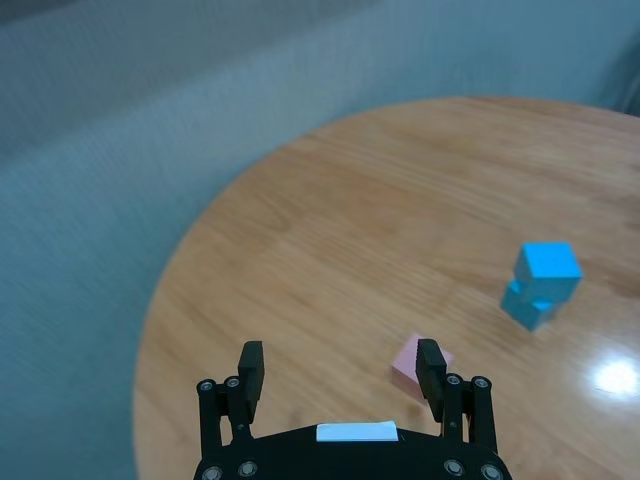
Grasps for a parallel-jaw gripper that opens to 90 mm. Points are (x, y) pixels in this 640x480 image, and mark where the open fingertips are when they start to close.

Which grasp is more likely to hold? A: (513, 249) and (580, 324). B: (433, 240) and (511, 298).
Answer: A

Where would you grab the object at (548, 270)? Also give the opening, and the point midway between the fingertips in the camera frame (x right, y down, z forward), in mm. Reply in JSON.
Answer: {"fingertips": [[494, 271], [585, 308]], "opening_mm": 62, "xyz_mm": [160, 32, 281]}

